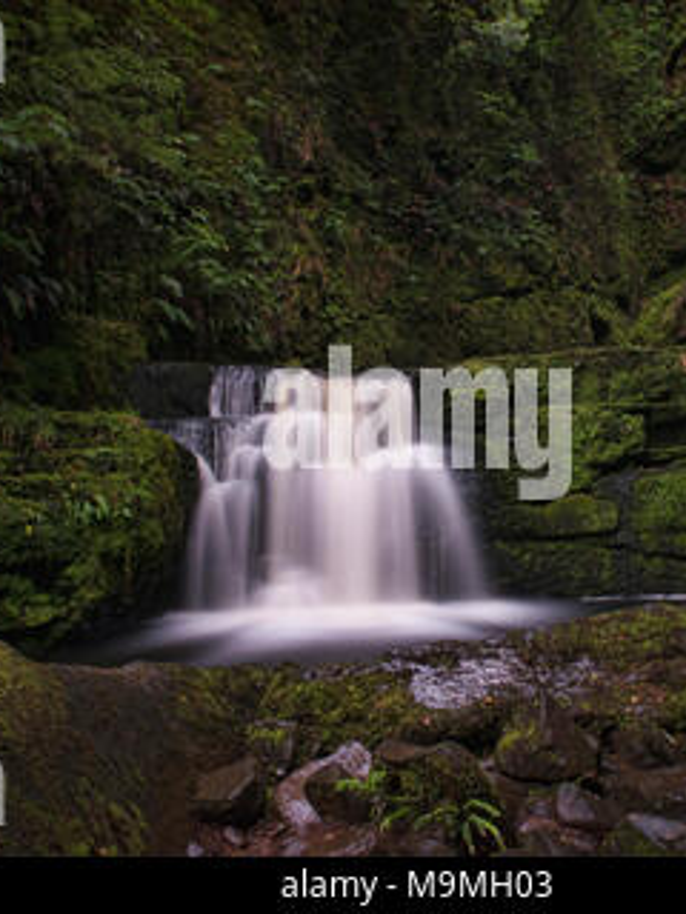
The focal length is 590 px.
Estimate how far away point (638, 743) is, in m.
2.504
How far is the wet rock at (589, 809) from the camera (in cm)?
204.0
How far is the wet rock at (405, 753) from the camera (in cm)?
226.2
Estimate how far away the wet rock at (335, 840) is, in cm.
193.4
